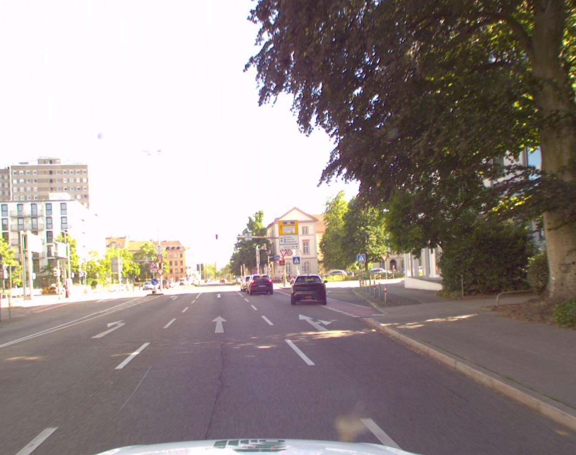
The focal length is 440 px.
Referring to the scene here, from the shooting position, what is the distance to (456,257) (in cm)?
1993

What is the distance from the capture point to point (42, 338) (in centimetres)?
1139

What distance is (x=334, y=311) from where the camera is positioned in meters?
17.3

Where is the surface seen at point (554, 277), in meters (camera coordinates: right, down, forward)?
(6.56, 1.29, 11.59)

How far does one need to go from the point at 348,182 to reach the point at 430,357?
6.66 meters

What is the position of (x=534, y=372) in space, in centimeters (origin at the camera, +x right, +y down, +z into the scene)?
(332, 198, 617)

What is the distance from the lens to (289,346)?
30.4 ft

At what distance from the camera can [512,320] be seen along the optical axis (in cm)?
1128

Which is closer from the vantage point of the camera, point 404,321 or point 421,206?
point 404,321

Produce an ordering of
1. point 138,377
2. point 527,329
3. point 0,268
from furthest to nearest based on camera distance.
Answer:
point 0,268
point 527,329
point 138,377

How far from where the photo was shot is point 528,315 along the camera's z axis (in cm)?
1131

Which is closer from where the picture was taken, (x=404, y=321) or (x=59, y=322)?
(x=404, y=321)

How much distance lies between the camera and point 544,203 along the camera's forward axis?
399 inches

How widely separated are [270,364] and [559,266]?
26.5 feet

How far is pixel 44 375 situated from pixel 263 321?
27.0ft

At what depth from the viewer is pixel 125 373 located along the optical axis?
6633mm

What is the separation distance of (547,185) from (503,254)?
9704 mm

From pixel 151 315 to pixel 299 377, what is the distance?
12706 millimetres

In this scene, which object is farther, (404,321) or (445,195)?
(445,195)

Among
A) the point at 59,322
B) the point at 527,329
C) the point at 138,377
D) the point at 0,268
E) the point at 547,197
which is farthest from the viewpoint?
the point at 0,268

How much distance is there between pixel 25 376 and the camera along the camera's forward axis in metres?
6.55

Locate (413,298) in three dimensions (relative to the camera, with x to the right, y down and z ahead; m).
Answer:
(5.88, 3.46, 21.49)

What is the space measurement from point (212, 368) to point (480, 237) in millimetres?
15840
